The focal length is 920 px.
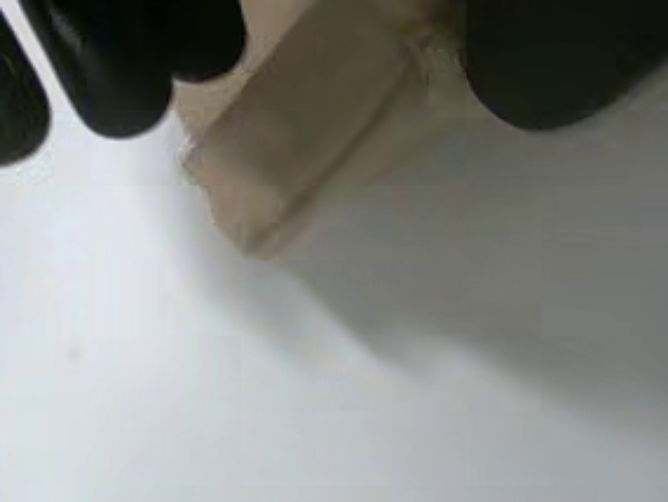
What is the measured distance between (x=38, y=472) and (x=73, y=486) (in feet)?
0.055

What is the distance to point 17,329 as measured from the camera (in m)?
0.254

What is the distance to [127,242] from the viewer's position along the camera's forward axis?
22.9cm

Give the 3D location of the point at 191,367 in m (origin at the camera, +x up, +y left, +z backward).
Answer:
(-0.024, 0.030, -0.195)

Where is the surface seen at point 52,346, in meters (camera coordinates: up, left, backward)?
(-0.025, 0.073, -0.237)

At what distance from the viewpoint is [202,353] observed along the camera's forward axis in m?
0.194

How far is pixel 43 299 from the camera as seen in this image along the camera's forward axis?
25.0 centimetres

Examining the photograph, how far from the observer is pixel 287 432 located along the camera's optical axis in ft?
0.561

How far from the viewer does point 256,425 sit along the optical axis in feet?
0.580

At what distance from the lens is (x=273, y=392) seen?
0.581 feet

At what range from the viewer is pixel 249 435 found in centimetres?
17.6

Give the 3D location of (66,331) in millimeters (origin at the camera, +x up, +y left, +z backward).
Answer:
(-21, 69, -235)

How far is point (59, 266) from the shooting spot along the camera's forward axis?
250 mm
